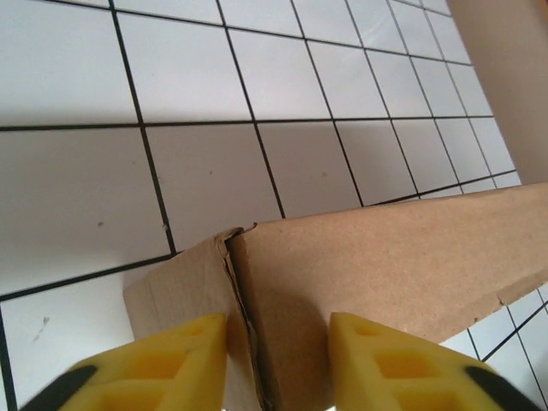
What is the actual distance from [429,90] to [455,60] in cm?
13.3

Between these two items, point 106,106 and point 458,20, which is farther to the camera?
point 458,20

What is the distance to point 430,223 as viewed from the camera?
0.438 feet

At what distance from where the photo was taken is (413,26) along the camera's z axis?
0.520m

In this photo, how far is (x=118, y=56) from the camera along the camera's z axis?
0.255m

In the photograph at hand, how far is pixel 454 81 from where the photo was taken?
0.539 metres

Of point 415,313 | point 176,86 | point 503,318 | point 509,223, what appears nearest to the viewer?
point 415,313

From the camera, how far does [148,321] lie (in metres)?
0.174

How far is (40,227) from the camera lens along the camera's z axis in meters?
0.200

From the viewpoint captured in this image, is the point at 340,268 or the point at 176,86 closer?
the point at 340,268

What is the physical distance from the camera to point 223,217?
26.3 centimetres

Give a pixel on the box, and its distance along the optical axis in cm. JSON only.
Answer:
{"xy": [385, 257], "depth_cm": 11.4}

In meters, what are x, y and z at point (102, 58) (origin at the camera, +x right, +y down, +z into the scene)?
(-0.126, -0.110, 0.249)

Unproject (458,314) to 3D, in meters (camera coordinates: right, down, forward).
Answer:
(0.070, 0.040, 0.126)

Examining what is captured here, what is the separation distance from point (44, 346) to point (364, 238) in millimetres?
185

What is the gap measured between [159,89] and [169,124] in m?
0.030

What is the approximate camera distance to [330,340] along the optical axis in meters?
0.086

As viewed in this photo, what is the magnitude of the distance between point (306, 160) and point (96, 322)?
21.8 centimetres
